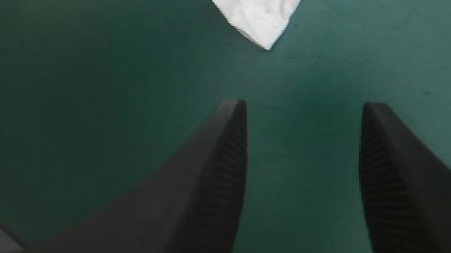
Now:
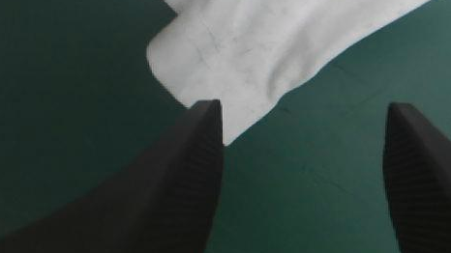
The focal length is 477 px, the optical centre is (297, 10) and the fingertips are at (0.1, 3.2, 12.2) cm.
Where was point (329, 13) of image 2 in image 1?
out of view
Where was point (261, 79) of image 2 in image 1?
[275, 8]
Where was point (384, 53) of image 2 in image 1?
out of view
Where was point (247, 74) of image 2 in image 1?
[266, 6]
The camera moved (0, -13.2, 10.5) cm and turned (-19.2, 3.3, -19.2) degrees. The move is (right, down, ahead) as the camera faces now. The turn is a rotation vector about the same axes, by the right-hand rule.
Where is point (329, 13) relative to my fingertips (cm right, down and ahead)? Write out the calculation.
Match in image 1: out of view, so can't triangulate
Estimated depth: about 17.3 cm
Right of the camera = (x - centre x) * depth / focal length = (329 - 297) * 17.3 / 477 = 1.2 cm
Down from the camera = (y - centre y) * depth / focal length = (13 - 10) * 17.3 / 477 = 0.1 cm
Offset = (right, down, depth) - fingertips = (1.2, 0.1, 17.3) - (0.1, 3.2, 12.2) = (1.1, -3.1, 5.1) cm
Would the fingertips close on that exact spot? no
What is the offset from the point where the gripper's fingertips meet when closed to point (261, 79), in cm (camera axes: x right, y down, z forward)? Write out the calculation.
Match in image 1: (275, 8)
Lens distortion: small
With the camera's turn undone = (275, 8) rotated by (19.2, -3.3, 19.2) degrees = (275, -168)
Parallax in y = -168 - 79 = -247 px
Pixels from centre = -168 - 10 = -178 px
Depth = (focal length * move down - pixels from centre * move ahead) / parallax = (477 * (-13.2) - (-178) * 10.5) / (-247) = (-6296.4 - (-1869)) / (-247) = -4427.4 / (-247) = 17.9 cm
Right of the camera = (x - centre x) * depth / focal length = (261 - 297) * 17.9 / 477 = -1.4 cm
Down from the camera = (y - centre y) * depth / focal length = (79 - 10) * 17.9 / 477 = 2.6 cm
Offset = (right, down, depth) - fingertips = (-1.4, 2.6, 17.9) - (0.1, 3.2, 12.2) = (-1.5, -0.6, 5.7) cm
Would the fingertips close on that exact spot? no
